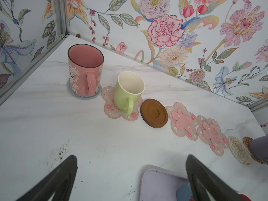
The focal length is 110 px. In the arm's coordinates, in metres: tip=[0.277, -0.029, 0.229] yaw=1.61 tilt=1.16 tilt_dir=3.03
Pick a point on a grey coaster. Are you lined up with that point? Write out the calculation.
Grey coaster: at (83, 97)
Going straight down, the gripper lands at: (98, 182)
Offset right in the picture ≈ -0.082 m
Offset up in the picture ≈ 0.206 m
Picture right, in the arm's axes = (cos(yaw), sin(yaw)) = (cos(1.61), sin(1.61)) = (-0.039, 0.999)
Picture up, in the arm's axes = (-sin(yaw), cos(yaw)) = (-0.999, -0.039)
Move = offset right * picture right + offset up * picture up = -0.082 * (-0.039, 0.999) + 0.206 * (-0.999, -0.039) = (-0.203, -0.090) m
Target = tip + move = (0.277, -0.029) + (-0.203, -0.090) = (0.074, -0.119) m
Length of the move = sqrt((-0.203)^2 + (-0.090)^2) = 0.222 m
Lined up (within 0.02 m)? 0.222 >= 0.02, so no
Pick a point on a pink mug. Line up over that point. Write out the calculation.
Pink mug: at (85, 69)
Going straight down, the gripper lands at: (98, 182)
Offset right in the picture ≈ -0.079 m
Offset up in the picture ≈ 0.198 m
Picture right, in the arm's axes = (cos(yaw), sin(yaw)) = (cos(1.61), sin(1.61)) = (-0.039, 0.999)
Picture up, in the arm's axes = (-sin(yaw), cos(yaw)) = (-0.999, -0.039)
Move = offset right * picture right + offset up * picture up = -0.079 * (-0.039, 0.999) + 0.198 * (-0.999, -0.039) = (-0.195, -0.087) m
Target = tip + move = (0.277, -0.029) + (-0.195, -0.087) = (0.082, -0.116) m
Length of the move = sqrt((-0.195)^2 + (-0.087)^2) = 0.214 m
Lined up already (within 0.02 m)? 0.214 >= 0.02, so no
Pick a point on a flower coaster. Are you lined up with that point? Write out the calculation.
Flower coaster: at (111, 111)
Going straight down, the gripper lands at: (98, 182)
Offset right in the picture ≈ 0.010 m
Offset up in the picture ≈ 0.178 m
Picture right, in the arm's axes = (cos(yaw), sin(yaw)) = (cos(1.61), sin(1.61)) = (-0.039, 0.999)
Picture up, in the arm's axes = (-sin(yaw), cos(yaw)) = (-0.999, -0.039)
Move = offset right * picture right + offset up * picture up = 0.010 * (-0.039, 0.999) + 0.178 * (-0.999, -0.039) = (-0.178, 0.003) m
Target = tip + move = (0.277, -0.029) + (-0.178, 0.003) = (0.099, -0.026) m
Length of the move = sqrt((-0.178)^2 + 0.003^2) = 0.178 m
Lined up (within 0.02 m)? 0.178 >= 0.02, so no
